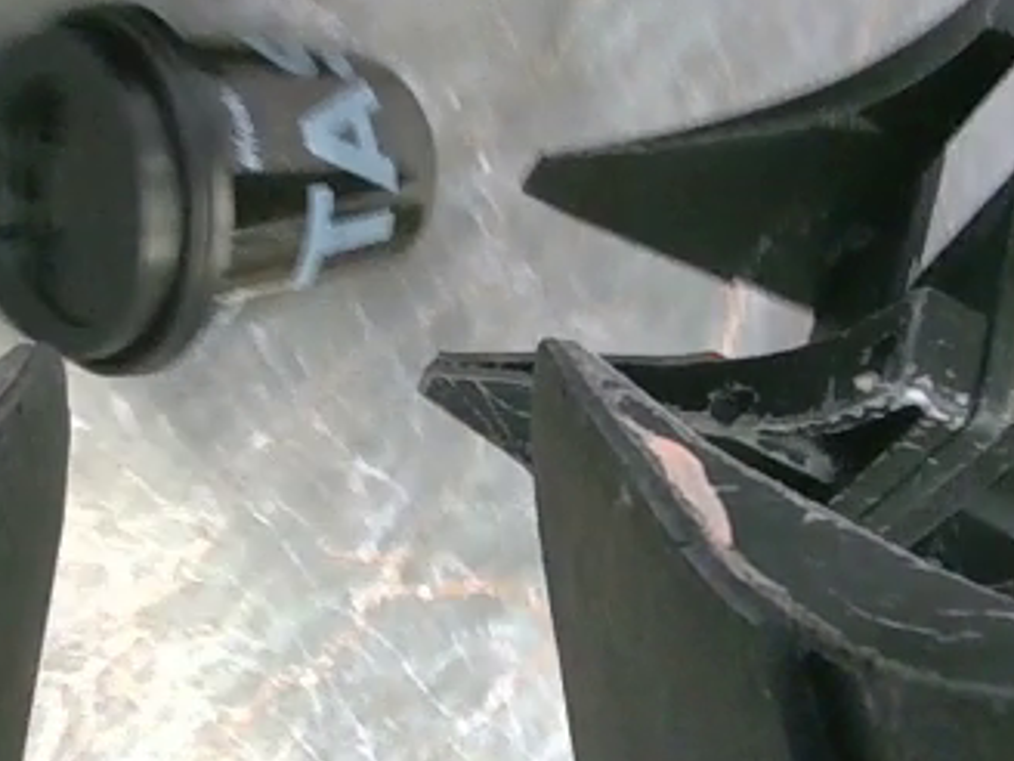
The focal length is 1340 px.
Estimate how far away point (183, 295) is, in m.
0.295
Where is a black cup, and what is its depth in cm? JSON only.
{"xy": [205, 171], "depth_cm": 29.4}
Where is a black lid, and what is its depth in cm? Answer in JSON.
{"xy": [85, 211], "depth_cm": 30.8}
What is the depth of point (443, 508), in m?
0.423
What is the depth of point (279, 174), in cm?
30.9
